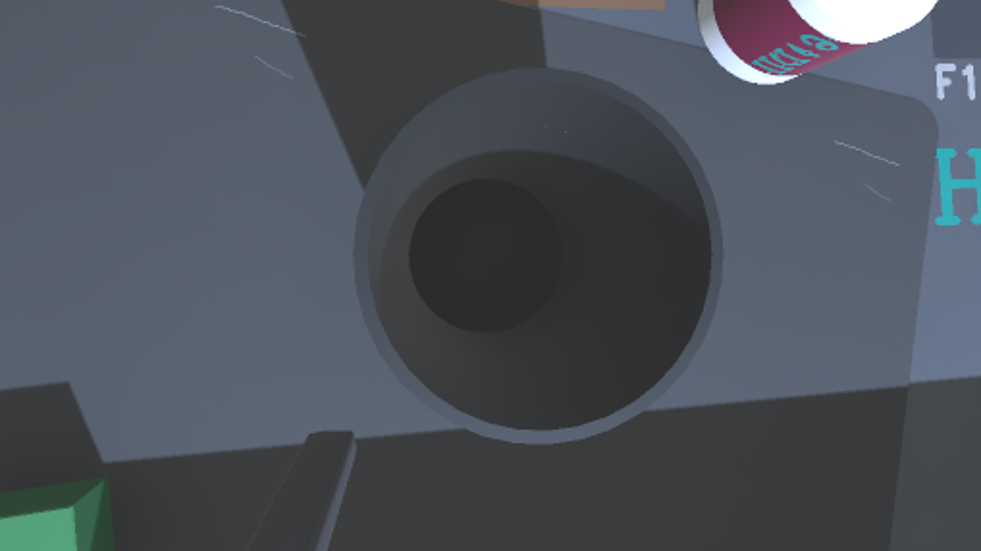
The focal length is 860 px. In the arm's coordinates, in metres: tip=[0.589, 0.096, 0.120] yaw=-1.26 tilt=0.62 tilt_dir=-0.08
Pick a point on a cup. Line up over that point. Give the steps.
Cup: at (538, 255)
Spot straight below the gripper: (520, 345)
Offset right in the picture ~ 0.011 m
Offset up in the picture ~ 0.028 m
Picture right, in the arm's axes = (cos(yaw), sin(yaw)) = (cos(-1.26), sin(-1.26)) = (0.306, -0.952)
Picture up, in the arm's axes = (-sin(yaw), cos(yaw)) = (0.952, 0.306)
Move = offset right * picture right + offset up * picture up = 0.011 * (0.306, -0.952) + 0.028 * (0.952, 0.306) = (0.030, -0.002) m
Target = tip + move = (0.589, 0.096) + (0.030, -0.002) = (0.619, 0.094) m
Length of the move = sqrt(0.030**2 + (-0.002)**2) = 0.030 m
Lined up before the move (within 0.02 m)? 0.030 >= 0.02, so no
